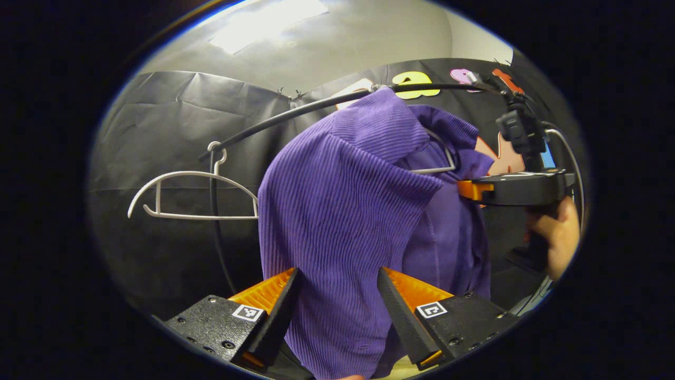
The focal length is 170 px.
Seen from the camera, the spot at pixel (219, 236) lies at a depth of 25.4 cm.
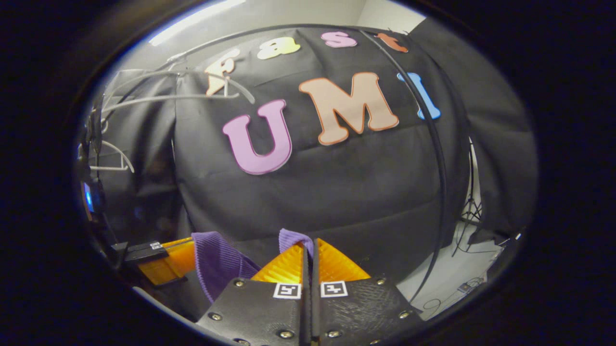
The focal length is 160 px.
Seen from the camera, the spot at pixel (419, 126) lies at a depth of 49.1 cm.
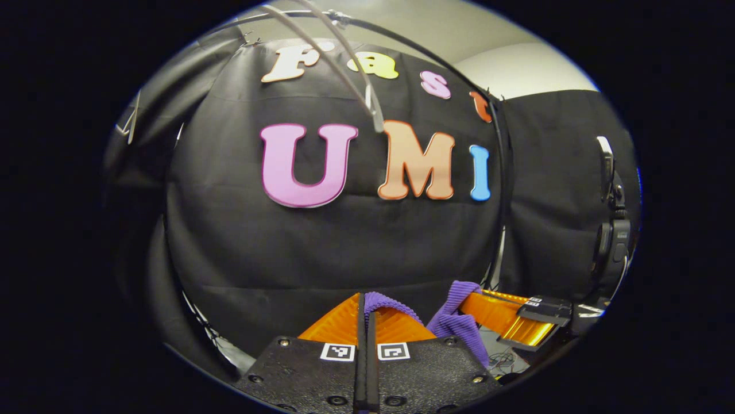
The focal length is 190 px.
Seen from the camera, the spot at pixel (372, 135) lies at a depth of 53.2 cm.
